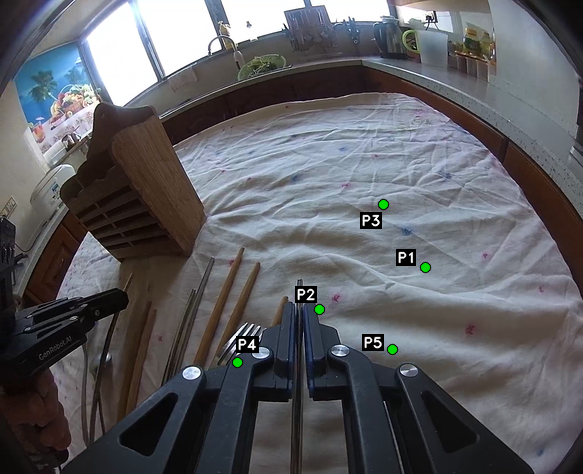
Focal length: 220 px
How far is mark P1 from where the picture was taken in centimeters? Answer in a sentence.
That's 13.9cm.
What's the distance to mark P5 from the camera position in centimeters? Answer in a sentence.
Mark P5 sits about 11.3cm away.
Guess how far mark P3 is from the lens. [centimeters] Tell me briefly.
Close to 18.5cm.
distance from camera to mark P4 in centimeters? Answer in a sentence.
Mark P4 sits about 7.2cm away.
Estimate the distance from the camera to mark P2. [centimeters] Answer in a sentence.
It's about 14.3cm away.
